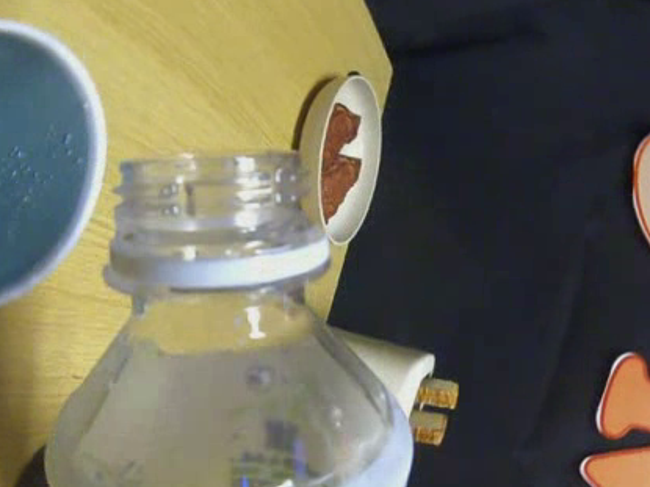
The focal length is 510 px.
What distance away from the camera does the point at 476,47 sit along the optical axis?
82.7cm

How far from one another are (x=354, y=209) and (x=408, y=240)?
0.109 metres

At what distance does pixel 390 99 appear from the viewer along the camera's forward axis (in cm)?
82.5

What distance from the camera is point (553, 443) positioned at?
553 mm

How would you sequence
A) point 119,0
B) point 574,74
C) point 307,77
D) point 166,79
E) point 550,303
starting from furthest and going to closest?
point 574,74, point 550,303, point 307,77, point 166,79, point 119,0

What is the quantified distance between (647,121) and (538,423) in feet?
1.867

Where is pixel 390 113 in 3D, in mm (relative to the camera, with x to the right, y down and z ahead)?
(110, -247, 814)

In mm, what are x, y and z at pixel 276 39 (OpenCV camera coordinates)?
(-38, -231, 465)

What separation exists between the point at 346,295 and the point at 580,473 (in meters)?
0.416

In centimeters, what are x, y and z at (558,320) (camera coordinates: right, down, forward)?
(30.6, 9.6, 61.6)

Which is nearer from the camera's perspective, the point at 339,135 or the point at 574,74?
the point at 339,135

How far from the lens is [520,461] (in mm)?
556

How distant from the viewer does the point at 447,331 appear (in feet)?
2.135

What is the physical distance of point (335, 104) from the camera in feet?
1.830

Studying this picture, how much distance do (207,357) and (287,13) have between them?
19.58 inches

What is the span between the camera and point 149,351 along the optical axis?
7.4 cm

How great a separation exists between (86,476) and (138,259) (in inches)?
1.52

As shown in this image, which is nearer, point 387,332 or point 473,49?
point 387,332

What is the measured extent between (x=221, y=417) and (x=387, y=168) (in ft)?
2.400

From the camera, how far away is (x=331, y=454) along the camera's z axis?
69mm

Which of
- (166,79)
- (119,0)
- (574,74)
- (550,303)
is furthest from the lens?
(574,74)

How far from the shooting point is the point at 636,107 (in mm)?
702

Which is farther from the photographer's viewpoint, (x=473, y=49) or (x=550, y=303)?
(x=473, y=49)
